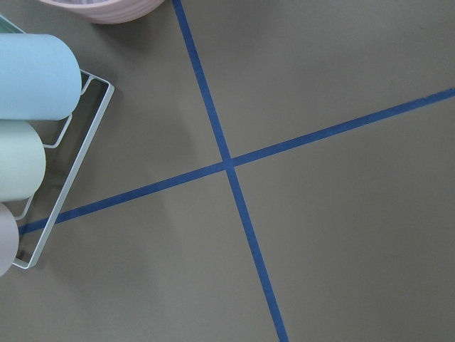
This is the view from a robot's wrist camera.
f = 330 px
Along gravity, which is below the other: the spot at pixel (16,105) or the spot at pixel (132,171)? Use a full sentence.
Of the spot at pixel (16,105) and the spot at pixel (132,171), the spot at pixel (132,171) is lower.
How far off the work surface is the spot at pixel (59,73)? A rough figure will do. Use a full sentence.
Relative to the work surface, the height of the spot at pixel (59,73) is 11 cm.
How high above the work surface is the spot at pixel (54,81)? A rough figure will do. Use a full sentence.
The spot at pixel (54,81) is 11 cm above the work surface.
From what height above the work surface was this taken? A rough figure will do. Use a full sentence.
The camera is 37 cm above the work surface.
